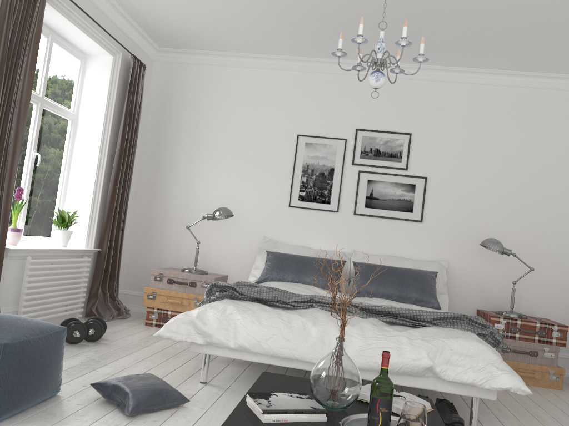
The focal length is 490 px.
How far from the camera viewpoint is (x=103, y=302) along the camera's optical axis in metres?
4.93

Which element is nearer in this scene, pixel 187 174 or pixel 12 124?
pixel 12 124

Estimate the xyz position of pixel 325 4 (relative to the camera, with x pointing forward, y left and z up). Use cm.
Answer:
(421, -35, 178)

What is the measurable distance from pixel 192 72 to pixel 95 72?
1137mm

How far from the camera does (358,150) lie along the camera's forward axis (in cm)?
535

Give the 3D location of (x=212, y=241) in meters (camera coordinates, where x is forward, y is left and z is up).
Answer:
(5.50, 0.80, -0.31)

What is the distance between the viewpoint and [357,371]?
78.1 inches

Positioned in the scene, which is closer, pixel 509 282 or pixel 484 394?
pixel 484 394

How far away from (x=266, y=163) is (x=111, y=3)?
2.19m

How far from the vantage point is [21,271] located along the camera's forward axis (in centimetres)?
389

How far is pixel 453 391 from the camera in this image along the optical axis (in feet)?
9.44

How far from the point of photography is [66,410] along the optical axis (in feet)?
8.03

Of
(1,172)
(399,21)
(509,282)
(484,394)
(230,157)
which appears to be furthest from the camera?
(230,157)

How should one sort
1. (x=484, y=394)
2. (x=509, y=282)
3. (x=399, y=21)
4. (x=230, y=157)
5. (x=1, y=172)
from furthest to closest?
(x=230, y=157) → (x=509, y=282) → (x=399, y=21) → (x=1, y=172) → (x=484, y=394)

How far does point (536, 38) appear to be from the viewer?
4344 mm

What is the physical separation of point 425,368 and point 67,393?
1.99 meters

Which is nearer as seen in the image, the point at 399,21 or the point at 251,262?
the point at 399,21

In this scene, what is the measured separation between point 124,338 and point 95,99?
2.40m

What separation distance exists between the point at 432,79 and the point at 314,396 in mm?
4219

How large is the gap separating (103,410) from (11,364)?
1.73 ft

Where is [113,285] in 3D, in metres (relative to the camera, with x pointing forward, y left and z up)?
(5.07, 1.76, -0.75)

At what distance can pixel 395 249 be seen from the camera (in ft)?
17.1

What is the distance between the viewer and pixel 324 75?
18.0 ft
